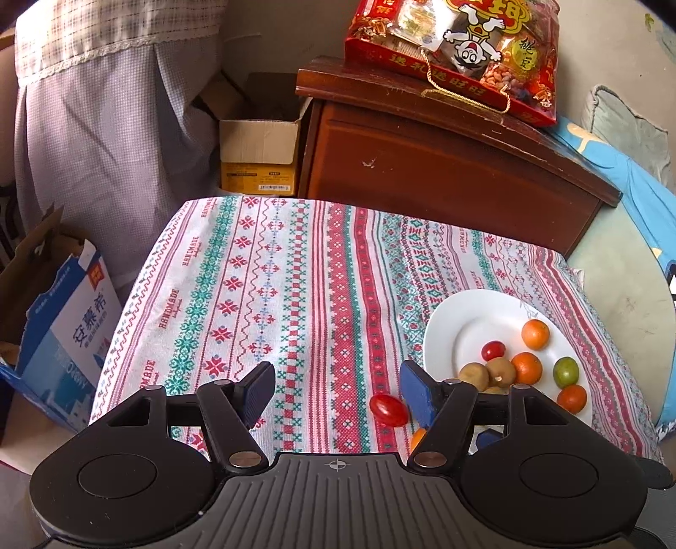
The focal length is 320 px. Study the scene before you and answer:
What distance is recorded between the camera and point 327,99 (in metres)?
0.278

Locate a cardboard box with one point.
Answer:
(257,156)

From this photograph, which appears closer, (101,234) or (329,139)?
(329,139)

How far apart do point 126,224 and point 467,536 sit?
1.764 feet

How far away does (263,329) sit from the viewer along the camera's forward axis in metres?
0.246

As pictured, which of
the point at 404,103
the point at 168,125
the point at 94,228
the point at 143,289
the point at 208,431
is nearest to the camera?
the point at 208,431

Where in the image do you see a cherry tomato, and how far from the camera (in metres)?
(389, 409), 0.204 metres

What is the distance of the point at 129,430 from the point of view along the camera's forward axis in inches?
2.41

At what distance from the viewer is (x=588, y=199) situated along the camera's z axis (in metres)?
0.351

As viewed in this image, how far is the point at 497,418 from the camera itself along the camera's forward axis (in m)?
0.084

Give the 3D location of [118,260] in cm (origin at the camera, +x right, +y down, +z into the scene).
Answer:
(-37.2, -5.3, 43.8)

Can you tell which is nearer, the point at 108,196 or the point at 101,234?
the point at 108,196

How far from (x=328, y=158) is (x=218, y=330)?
0.226m

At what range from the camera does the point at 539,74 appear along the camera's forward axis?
1.203ft

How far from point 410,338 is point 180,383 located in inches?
7.49

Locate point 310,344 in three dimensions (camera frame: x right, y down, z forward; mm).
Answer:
(-22, 41, 240)

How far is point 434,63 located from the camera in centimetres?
39.9

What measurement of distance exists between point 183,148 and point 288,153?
163mm

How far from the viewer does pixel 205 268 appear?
0.898 ft
